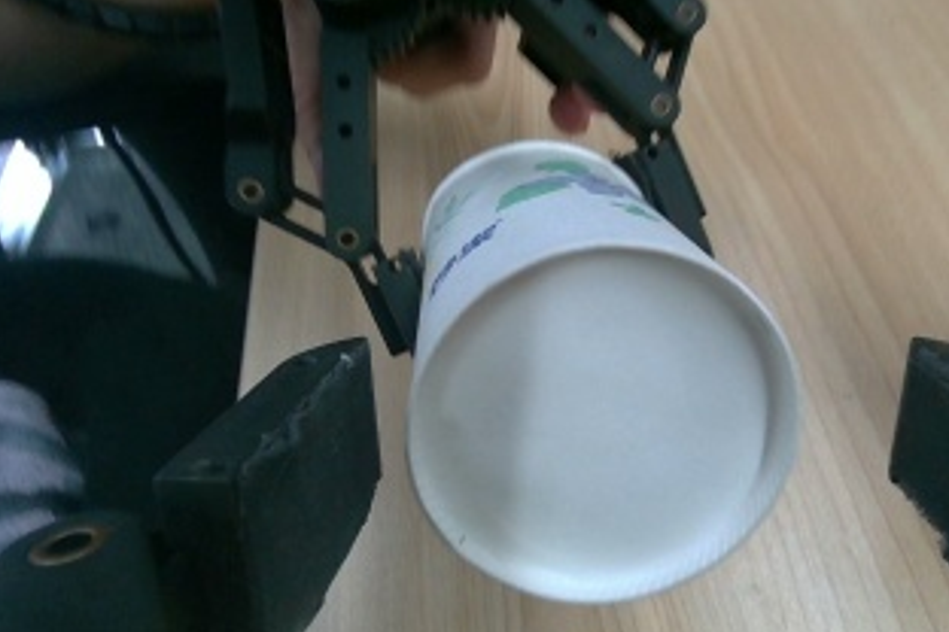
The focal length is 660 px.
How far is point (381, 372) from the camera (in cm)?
23.3
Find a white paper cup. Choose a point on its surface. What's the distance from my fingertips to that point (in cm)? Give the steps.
Where the fingertips would meet: pixel (629, 372), depth ~ 11.2 cm
White paper cup: pixel (603, 408), depth ~ 9.3 cm
Ahead = object depth - fingertip depth = 9.3 - 11.2 = -1.9 cm
Right of the fingertips ~ -0.5 cm
Down from the fingertips ~ 0.4 cm
Total distance = sqrt(ahead**2 + right**2 + down**2) = sqrt((-1.9)**2 + (-0.5)**2 + 0.4**2) = 2.0 cm
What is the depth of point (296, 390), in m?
0.078
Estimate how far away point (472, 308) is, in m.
0.086
